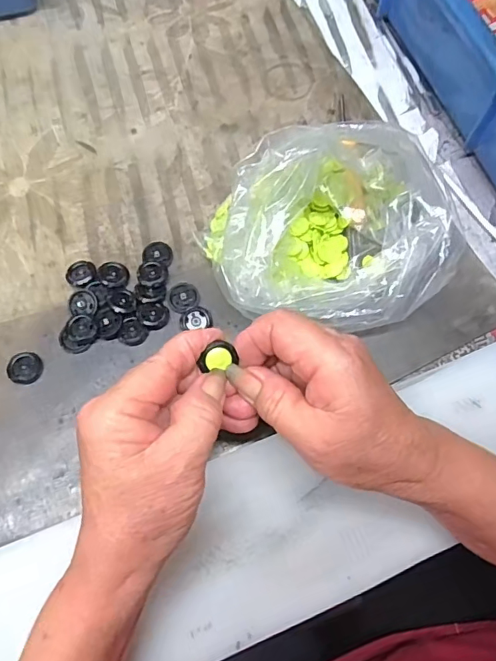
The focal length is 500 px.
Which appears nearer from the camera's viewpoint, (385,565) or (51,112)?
(385,565)

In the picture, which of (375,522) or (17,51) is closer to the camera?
(375,522)

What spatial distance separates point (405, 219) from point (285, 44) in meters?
0.200

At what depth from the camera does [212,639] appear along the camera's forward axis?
0.256 meters

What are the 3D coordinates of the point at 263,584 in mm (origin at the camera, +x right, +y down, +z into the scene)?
(8, 135, 266)

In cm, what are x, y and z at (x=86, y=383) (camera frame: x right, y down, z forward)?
(-9.9, 3.3, 30.7)

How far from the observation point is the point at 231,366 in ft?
0.830

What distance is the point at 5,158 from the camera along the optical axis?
0.362m

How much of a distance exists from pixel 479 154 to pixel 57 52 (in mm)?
333

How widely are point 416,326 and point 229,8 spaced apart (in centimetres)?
30.9

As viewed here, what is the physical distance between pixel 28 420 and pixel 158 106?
0.249m

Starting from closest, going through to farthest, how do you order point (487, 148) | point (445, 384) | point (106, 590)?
point (106, 590)
point (445, 384)
point (487, 148)

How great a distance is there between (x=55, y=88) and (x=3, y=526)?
1.027 feet

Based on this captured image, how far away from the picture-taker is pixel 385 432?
0.229m

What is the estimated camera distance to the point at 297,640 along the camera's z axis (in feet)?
1.315

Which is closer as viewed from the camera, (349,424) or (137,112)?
(349,424)

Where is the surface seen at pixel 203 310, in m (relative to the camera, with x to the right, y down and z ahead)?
(-0.029, -0.013, 0.325)

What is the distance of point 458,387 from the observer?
1.006 feet

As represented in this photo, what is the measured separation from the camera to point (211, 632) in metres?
0.257

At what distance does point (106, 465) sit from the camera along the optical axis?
8.16 inches

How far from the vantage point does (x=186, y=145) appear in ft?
1.222

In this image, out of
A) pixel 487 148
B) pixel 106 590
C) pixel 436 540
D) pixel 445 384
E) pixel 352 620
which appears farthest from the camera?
pixel 352 620

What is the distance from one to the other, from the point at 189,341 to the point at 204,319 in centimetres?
8.4
